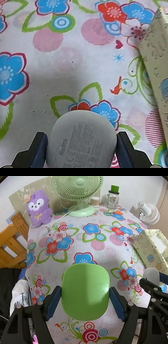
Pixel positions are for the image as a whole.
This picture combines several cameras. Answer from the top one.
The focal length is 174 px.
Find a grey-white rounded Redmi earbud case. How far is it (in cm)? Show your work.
Pixel: (81, 149)
Edges: (48, 143), (114, 154)
Size in the image = √((114 − 48)² + (154 − 143)²) = 67 px
Actual size ≈ 4.3 cm
Depth = focal length × actual size / size in the image = 174 × 4.3 / 67 = 11.2 cm
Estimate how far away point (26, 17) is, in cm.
31.0
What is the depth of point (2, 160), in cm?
21.4
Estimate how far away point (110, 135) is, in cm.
10.6
